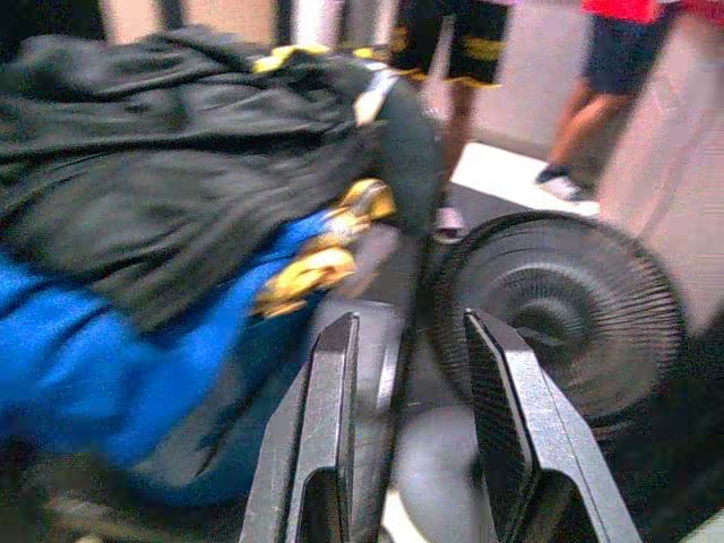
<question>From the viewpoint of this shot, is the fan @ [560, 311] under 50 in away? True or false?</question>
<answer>true</answer>
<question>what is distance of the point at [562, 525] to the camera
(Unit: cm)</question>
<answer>6.8 cm</answer>
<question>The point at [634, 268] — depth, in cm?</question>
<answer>52.3 cm</answer>
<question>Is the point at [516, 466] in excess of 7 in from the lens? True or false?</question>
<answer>false</answer>
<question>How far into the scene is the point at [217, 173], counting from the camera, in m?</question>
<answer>0.265 m</answer>
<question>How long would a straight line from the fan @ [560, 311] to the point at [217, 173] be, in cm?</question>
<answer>46.4 cm</answer>
